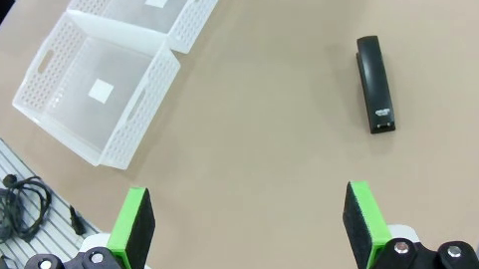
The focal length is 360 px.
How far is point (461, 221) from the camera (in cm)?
35.7
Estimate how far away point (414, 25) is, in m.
0.48
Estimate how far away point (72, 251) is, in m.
0.66
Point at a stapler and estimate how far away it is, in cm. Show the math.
Pixel: (374, 85)
Edge pixels: (365, 36), (384, 132)
Apparent size = √((384 - 365)² + (132 - 36)²) = 98 px
True size ≈ 12.2 cm
Distance from the camera = focal length × true size / apparent size = 360 × 12.2 / 98 = 44.8 cm
